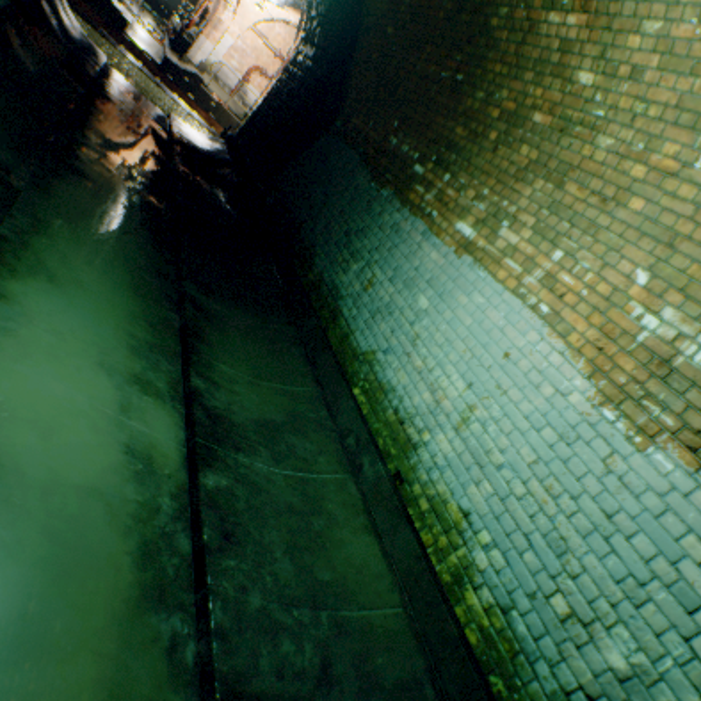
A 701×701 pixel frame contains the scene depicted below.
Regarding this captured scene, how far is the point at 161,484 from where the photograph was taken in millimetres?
3486

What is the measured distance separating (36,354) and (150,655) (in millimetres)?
2044

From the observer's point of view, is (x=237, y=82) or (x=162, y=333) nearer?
(x=162, y=333)

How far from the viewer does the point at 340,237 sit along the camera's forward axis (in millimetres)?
7514

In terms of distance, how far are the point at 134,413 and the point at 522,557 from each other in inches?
107

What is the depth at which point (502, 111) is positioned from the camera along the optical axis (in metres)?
5.88

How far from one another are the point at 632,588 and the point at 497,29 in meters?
5.47

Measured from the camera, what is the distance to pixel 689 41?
3900 mm

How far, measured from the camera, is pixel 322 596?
3418 millimetres

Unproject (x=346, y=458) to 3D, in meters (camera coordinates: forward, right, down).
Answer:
(4.76, -0.04, 0.93)

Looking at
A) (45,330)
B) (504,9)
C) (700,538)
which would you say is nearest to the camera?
(700,538)

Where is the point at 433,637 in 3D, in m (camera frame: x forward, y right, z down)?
(3.38, 0.51, 1.79)

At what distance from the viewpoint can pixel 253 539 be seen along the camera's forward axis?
350 centimetres

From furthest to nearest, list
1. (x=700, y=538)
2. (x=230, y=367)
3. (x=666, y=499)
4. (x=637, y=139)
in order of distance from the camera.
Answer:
(x=230, y=367) → (x=637, y=139) → (x=666, y=499) → (x=700, y=538)

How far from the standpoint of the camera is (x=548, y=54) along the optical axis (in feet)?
17.4

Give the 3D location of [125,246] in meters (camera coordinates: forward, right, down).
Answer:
(6.03, -2.36, -1.06)

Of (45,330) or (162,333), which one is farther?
(162,333)

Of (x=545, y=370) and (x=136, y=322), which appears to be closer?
(x=545, y=370)

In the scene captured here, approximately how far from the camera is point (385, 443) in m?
4.81

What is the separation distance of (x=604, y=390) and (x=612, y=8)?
2.94 meters

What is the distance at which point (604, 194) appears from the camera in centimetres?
440

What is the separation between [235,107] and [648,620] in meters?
28.7

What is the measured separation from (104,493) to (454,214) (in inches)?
168
